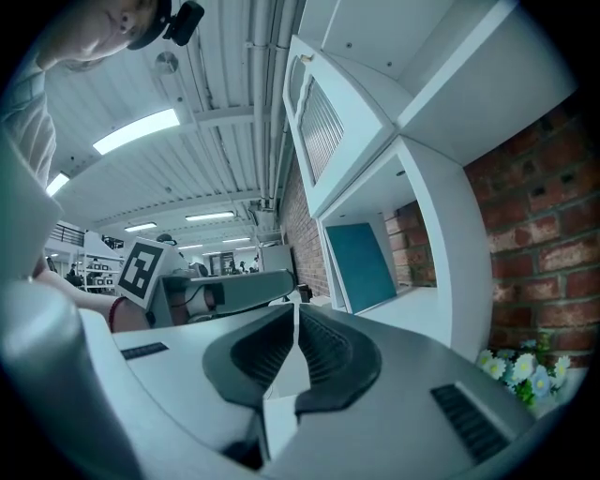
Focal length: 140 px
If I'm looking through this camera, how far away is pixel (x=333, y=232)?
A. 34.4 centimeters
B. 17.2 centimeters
A
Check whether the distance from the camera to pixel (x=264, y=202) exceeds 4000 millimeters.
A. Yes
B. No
B
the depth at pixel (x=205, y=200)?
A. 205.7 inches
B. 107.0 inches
B
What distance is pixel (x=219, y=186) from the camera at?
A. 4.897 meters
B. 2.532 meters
B
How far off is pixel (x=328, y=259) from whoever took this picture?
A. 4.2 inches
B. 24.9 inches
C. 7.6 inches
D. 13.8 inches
D
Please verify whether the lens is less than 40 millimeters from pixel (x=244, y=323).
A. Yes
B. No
B
